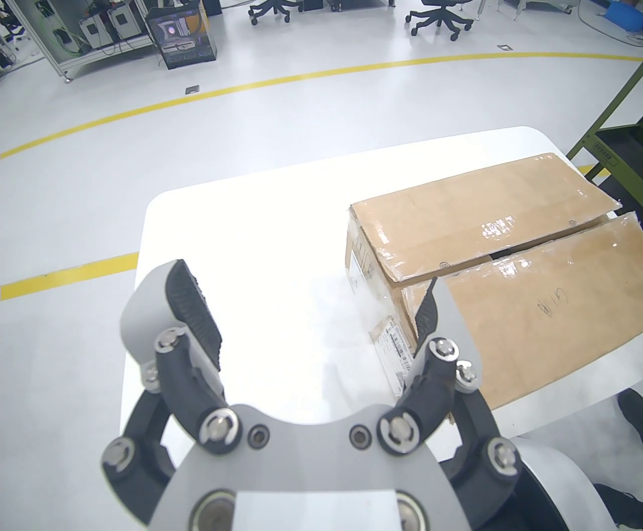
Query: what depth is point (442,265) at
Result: 24.2 centimeters
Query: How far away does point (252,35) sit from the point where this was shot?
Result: 236.1 centimeters
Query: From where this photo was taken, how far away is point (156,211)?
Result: 51.9 centimeters
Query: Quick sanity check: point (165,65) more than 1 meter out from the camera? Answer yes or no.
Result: Yes
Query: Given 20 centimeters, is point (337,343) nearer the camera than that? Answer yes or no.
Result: No
